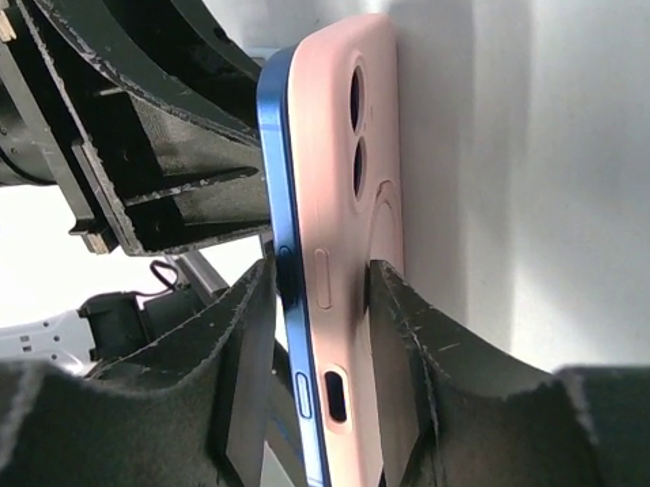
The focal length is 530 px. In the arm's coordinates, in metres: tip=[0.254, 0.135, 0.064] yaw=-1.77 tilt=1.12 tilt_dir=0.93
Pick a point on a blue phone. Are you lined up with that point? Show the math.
Blue phone: pixel (278, 202)
Spot straight below the gripper: (465, 221)
Error right in the image ~ -0.001 m
Error up in the image ~ 0.022 m
Image right, in the arm's axes = (cos(yaw), sin(yaw)) = (cos(-1.77), sin(-1.77)) = (-0.198, -0.980)
Image up, in the arm's axes = (-sin(yaw), cos(yaw)) = (0.980, -0.198)
Move = error right * image right + error up * image up = -0.001 * (-0.198, -0.980) + 0.022 * (0.980, -0.198) = (0.022, -0.003) m
Goal = tip + move = (0.254, 0.135) + (0.022, -0.003) = (0.276, 0.132) m
Distance to move = sqrt(0.022**2 + (-0.003)**2) = 0.022 m
Lined up (within 0.02 m)? 0.022 >= 0.02, so no
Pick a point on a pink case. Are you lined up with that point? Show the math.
Pink case: pixel (355, 216)
Spot straight below the gripper: (465, 221)
Error right in the image ~ 0.007 m (measured parallel to the ground, though from here the point appears left of the landing spot)
Error up in the image ~ 0.017 m
Image right, in the arm's axes = (cos(yaw), sin(yaw)) = (cos(-1.77), sin(-1.77)) = (-0.198, -0.980)
Image up, in the arm's axes = (-sin(yaw), cos(yaw)) = (0.980, -0.198)
Move = error right * image right + error up * image up = 0.007 * (-0.198, -0.980) + 0.017 * (0.980, -0.198) = (0.015, -0.010) m
Goal = tip + move = (0.254, 0.135) + (0.015, -0.010) = (0.269, 0.125) m
Distance to move = sqrt(0.015**2 + (-0.010)**2) = 0.018 m
Lined up (within 0.02 m)? 0.018 < 0.02, so yes
